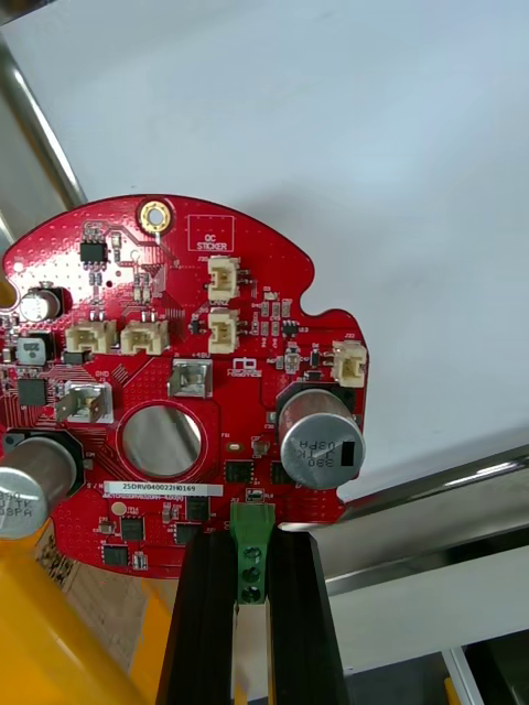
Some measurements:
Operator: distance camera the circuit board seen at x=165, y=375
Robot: 0.100 m
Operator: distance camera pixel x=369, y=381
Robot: 0.174 m
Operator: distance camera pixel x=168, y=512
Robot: 0.110 m
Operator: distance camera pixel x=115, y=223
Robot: 0.091 m
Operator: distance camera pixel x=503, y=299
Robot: 0.162 m
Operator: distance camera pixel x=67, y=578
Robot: 0.159 m
